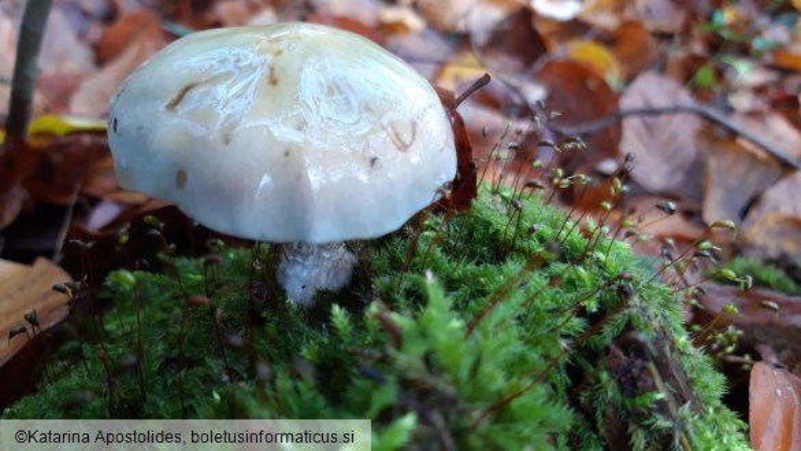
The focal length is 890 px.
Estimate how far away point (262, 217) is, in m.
0.200
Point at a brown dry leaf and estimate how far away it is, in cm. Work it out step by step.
Pixel: (659, 133)
Edges: (652, 71), (666, 191)
Size in the image = √((666 - 652)² + (191 - 71)²) = 121 px
True size ≈ 5.0 cm
Distance from the camera = focal length · true size / size in the image = 890 · 5.0 / 121 = 36.8 cm
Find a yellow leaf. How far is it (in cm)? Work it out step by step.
Pixel: (597, 59)
Edges: (574, 43), (619, 76)
Size in the image = √((619 - 574)² + (76 - 43)²) = 56 px
True size ≈ 2.8 cm
Distance from the camera = focal length · true size / size in the image = 890 · 2.8 / 56 = 44.5 cm
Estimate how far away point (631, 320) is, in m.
0.219
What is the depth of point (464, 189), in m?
0.254
